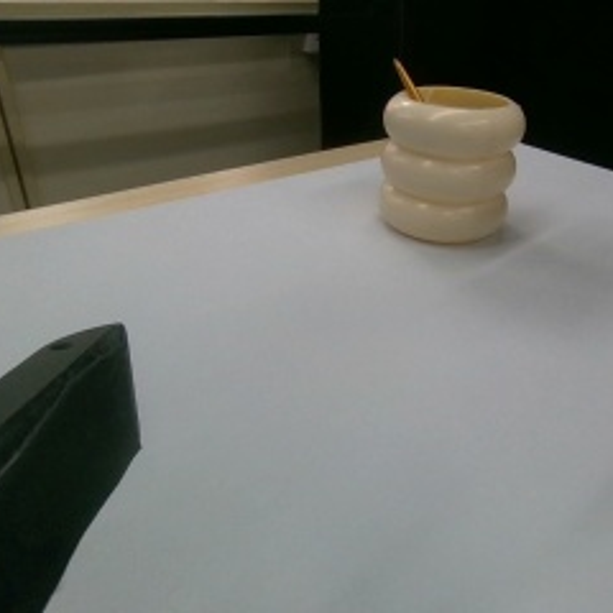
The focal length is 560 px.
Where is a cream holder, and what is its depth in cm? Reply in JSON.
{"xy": [455, 131], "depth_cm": 37.3}
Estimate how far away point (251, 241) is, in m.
0.411
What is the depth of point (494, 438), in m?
0.250
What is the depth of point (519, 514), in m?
0.215
